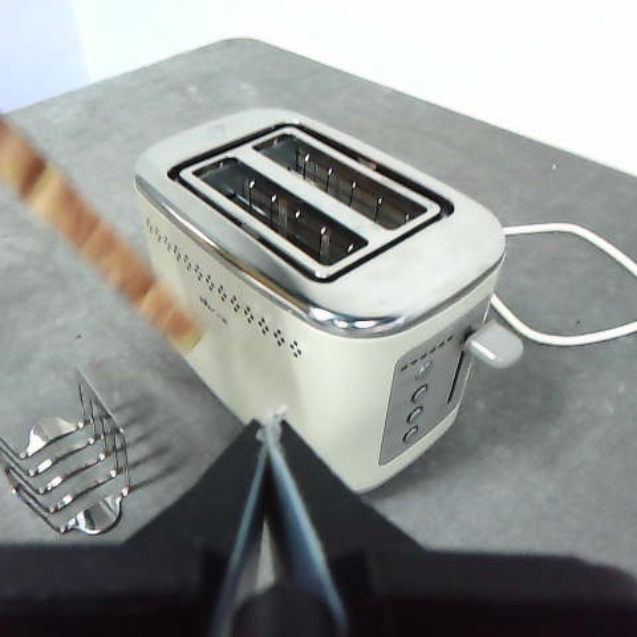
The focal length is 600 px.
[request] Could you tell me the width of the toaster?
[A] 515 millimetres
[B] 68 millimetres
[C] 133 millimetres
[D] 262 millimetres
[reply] D
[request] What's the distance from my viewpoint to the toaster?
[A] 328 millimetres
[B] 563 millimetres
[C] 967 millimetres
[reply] A
